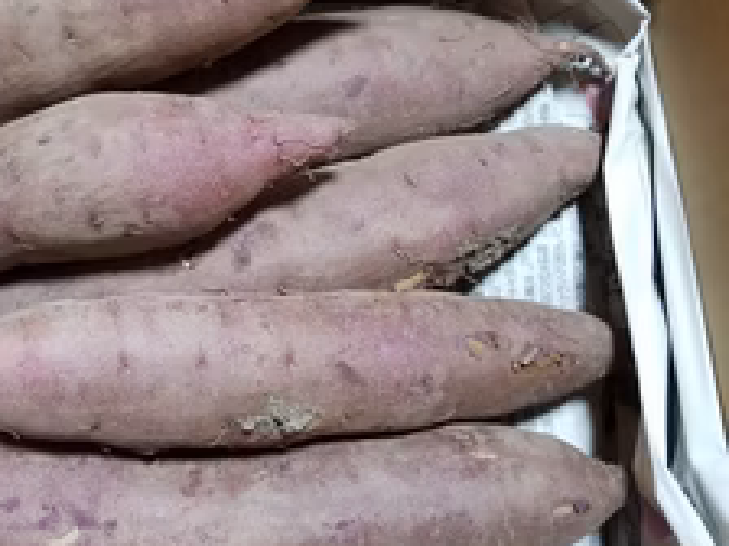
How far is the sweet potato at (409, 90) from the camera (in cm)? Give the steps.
Endpoints: (180, 91), (583, 47)
Actual size ≈ 13.3 cm
Size in the image = √((583 − 180)² + (91 − 47)²) = 405 px
Focal length ≈ 980 px
Distance = focal length × actual size ÷ size in the image = 980 × 13.3 ÷ 405 = 32.2 cm
